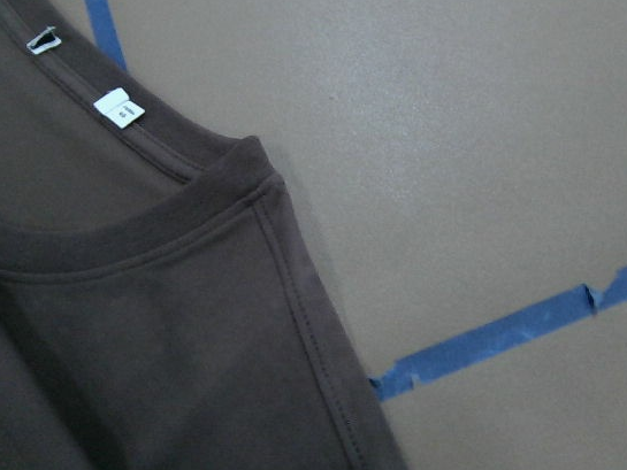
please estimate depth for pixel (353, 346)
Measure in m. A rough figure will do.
Approx. 0.18 m.
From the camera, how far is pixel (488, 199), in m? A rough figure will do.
Approx. 0.19 m.
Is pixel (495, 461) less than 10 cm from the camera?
Nope.
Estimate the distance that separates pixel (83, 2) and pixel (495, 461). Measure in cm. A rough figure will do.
Approx. 25 cm.
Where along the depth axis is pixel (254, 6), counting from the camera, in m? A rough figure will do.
Approx. 0.23 m.
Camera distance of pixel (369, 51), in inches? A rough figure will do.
Approx. 9 in.
